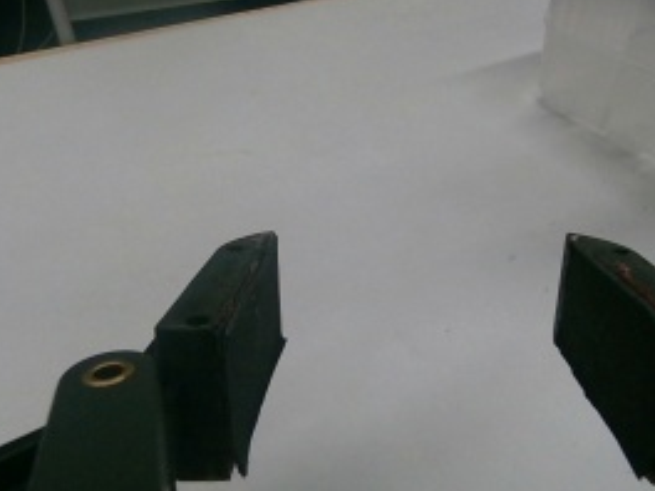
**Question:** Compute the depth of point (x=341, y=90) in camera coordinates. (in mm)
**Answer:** ~358 mm.

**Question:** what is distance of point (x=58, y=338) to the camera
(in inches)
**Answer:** ~8.3 in.

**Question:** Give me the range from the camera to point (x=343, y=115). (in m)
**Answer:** ~0.335 m.

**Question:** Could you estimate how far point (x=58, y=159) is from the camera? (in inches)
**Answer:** ~11.7 in.

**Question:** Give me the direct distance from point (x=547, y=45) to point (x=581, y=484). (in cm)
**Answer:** ~25.9 cm.

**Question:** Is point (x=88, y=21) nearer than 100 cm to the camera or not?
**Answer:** No.

